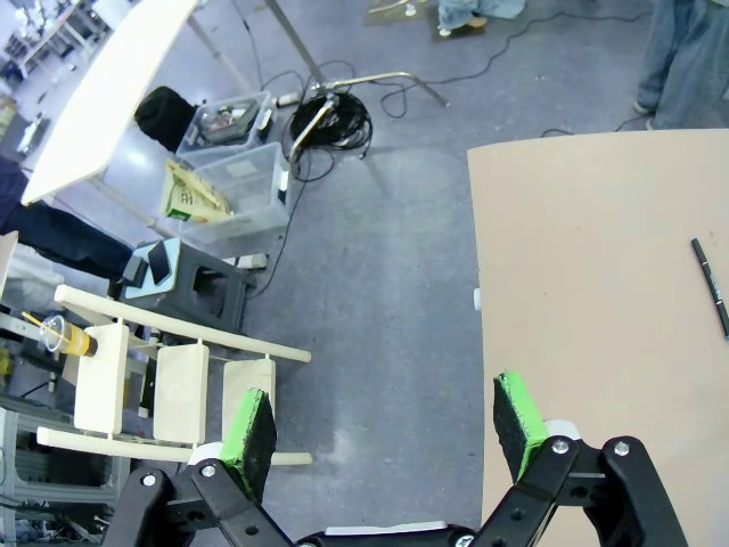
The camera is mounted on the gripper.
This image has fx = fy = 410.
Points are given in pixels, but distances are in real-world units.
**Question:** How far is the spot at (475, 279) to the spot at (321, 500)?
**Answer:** 3.1 ft

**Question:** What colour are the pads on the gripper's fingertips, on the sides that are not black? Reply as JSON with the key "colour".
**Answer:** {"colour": "green"}

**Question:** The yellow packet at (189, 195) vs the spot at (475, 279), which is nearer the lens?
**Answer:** The spot at (475, 279)

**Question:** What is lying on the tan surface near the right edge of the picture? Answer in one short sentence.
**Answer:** It is a black pen or marker.

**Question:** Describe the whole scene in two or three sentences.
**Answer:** A two-fingered gripper reaches into view from the bottom of the photo, above a grey floor in a cluttered indoor workspace. A flat tan surface fills much of the right side, while the left side has cream shelving, plastic bins, a stool and other items. Parts of people's legs can be seen near the edges, and black cables run across the floor.

